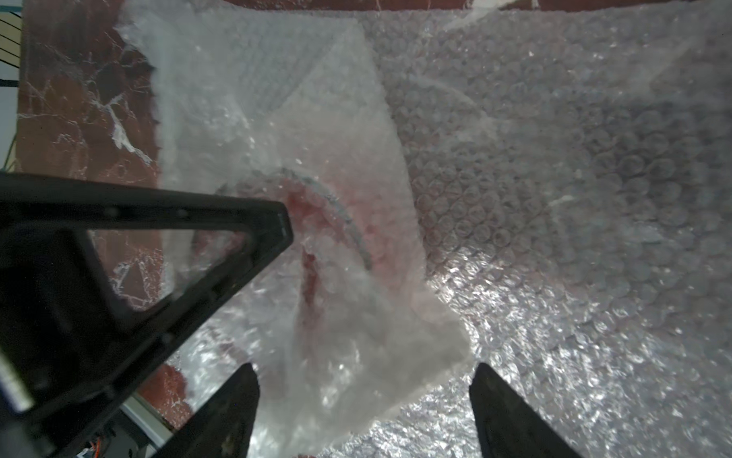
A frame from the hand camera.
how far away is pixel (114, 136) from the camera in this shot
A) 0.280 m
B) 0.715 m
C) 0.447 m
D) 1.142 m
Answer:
A
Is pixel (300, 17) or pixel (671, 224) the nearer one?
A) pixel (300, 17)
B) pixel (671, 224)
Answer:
B
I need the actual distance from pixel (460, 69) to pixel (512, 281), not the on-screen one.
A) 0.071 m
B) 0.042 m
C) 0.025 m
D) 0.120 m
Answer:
D
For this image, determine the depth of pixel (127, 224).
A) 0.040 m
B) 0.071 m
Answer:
B
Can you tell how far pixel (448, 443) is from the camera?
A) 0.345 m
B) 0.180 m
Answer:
B
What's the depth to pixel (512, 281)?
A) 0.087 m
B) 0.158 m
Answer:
B
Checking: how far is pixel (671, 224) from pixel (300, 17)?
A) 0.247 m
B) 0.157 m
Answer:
A
